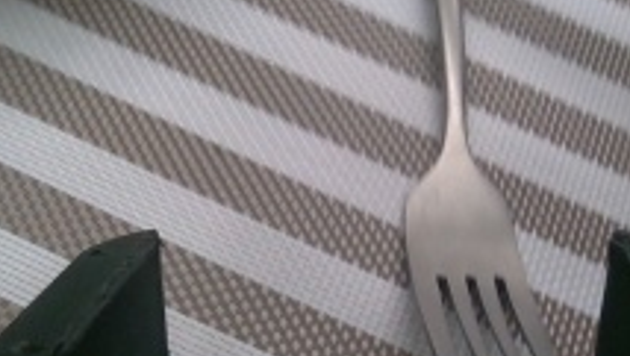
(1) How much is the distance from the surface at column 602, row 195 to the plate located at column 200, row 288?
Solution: Not visible.
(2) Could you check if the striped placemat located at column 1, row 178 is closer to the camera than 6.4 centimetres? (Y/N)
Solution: N.
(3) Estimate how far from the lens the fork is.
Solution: Approximately 13.0 centimetres.
